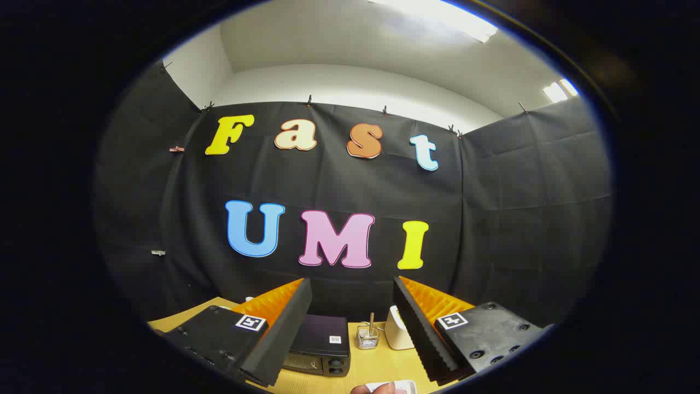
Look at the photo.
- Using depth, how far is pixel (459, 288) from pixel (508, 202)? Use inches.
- Estimated: 25.5 in.
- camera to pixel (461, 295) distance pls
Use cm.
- That's 80.4 cm.
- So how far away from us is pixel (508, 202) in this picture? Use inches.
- 29.5 in.
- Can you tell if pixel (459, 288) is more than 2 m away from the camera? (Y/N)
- N
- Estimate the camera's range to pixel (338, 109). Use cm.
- Close to 101.1 cm.
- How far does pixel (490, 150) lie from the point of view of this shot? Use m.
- I'd say 0.917 m.
